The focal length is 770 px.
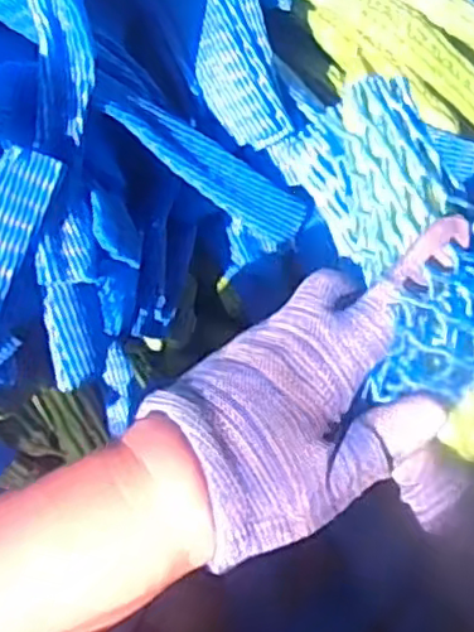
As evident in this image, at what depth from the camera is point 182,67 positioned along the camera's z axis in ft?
2.353

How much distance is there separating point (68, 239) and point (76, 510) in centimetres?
34.2

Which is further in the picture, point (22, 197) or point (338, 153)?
point (22, 197)

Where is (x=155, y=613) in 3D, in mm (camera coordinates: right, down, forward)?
(-69, 258, 723)

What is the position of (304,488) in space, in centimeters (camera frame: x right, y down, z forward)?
(2.6, 6.5, 30.2)

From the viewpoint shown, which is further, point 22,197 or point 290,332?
point 22,197

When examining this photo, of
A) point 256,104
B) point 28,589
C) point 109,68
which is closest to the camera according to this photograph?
point 28,589

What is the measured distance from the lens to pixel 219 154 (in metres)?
0.698

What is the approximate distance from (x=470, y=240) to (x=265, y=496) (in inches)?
5.23

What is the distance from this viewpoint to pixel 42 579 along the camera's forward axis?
285 mm

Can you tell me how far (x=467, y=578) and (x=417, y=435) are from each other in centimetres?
6.0

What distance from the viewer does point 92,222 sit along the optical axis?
0.610 meters

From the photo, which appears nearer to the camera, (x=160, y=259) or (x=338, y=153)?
(x=338, y=153)

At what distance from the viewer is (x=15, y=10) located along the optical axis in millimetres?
609

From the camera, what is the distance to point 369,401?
33.1cm

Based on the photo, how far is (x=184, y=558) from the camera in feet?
0.967

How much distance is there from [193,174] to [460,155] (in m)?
0.271

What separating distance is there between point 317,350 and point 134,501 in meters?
0.092

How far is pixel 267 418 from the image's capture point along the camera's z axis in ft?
1.001

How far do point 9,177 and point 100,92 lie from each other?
4.23 inches

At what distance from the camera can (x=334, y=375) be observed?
31.6 centimetres

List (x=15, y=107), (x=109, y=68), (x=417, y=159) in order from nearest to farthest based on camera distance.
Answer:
(x=417, y=159)
(x=15, y=107)
(x=109, y=68)

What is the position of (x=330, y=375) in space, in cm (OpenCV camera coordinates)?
(3.8, 2.3, 31.6)
